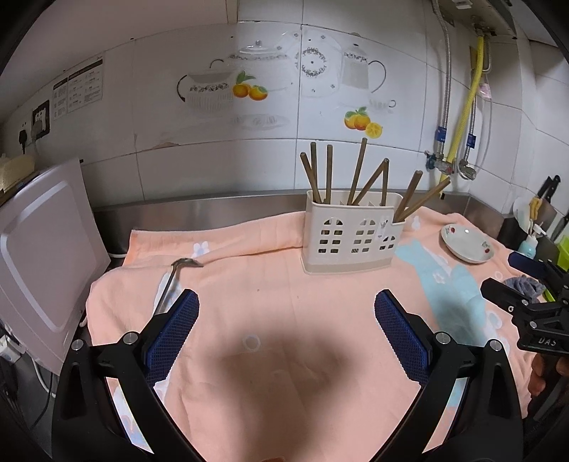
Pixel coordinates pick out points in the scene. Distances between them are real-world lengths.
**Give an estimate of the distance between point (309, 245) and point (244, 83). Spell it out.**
Three hundred twenty millimetres

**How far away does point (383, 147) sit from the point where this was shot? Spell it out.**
Four hundred fifty millimetres

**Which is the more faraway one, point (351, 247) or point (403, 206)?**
Point (351, 247)

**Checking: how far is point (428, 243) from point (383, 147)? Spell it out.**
Two hundred eighty-five millimetres

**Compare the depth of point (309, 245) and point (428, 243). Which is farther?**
Point (428, 243)

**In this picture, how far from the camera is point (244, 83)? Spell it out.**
Three hundred thirty-one millimetres

